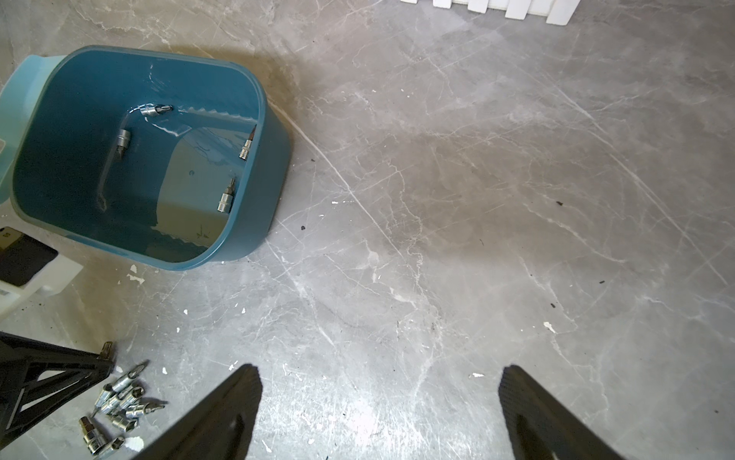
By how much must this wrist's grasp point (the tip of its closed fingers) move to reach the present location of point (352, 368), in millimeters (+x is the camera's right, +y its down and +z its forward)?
(-20, 63, 134)

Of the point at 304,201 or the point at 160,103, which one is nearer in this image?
the point at 304,201

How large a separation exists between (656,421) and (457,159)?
238mm

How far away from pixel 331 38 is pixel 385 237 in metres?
0.218

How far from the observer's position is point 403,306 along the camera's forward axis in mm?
230

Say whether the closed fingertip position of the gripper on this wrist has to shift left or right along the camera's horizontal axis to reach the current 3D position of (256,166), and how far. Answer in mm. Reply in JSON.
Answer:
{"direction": "left", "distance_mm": 94}

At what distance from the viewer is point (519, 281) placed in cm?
21.8

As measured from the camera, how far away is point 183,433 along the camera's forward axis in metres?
0.064

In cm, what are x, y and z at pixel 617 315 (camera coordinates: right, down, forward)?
(19.1, 6.2, 20.2)

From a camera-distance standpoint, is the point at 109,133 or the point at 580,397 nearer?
the point at 580,397

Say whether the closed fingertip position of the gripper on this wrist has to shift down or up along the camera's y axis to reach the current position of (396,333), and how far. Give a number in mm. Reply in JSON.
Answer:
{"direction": "down", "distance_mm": 34}

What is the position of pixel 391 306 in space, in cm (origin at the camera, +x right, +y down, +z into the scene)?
(1.6, 6.3, 23.2)

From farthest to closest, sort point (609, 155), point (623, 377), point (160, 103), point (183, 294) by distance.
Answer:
point (160, 103) → point (183, 294) → point (609, 155) → point (623, 377)

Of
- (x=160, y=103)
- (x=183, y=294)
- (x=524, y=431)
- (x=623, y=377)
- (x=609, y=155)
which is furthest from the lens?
(x=160, y=103)

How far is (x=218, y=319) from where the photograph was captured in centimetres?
25.7

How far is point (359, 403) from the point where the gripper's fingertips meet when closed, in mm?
157

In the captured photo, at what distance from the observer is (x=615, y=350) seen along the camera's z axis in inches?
7.84

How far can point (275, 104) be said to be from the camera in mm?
285

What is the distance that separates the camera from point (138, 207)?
28.9cm

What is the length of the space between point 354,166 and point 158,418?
0.298m

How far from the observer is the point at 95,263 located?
29.3cm

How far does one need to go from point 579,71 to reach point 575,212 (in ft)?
0.404

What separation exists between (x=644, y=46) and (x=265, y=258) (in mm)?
394

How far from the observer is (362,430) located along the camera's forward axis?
0.721ft

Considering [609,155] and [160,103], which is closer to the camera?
[609,155]

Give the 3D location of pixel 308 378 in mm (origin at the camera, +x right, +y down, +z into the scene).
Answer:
(-59, 125, 234)

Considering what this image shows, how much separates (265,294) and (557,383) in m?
0.260
